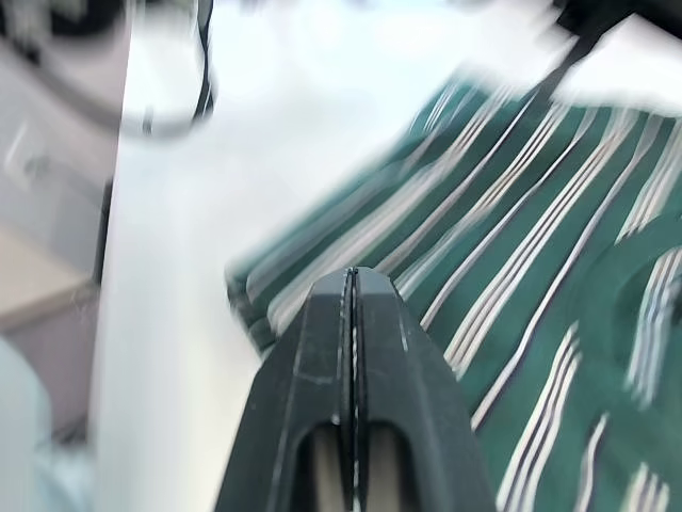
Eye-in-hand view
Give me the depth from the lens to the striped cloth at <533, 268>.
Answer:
approx. 6.9 inches
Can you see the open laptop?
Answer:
no
